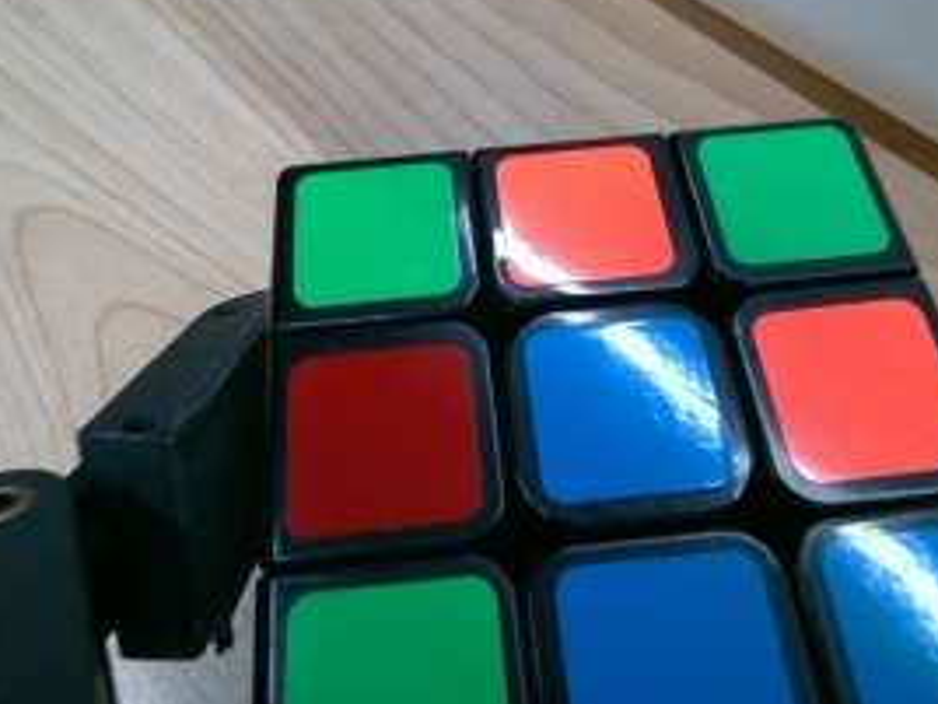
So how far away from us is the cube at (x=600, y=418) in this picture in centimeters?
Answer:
5.6 centimeters
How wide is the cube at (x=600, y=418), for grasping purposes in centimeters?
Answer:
1.7 centimeters
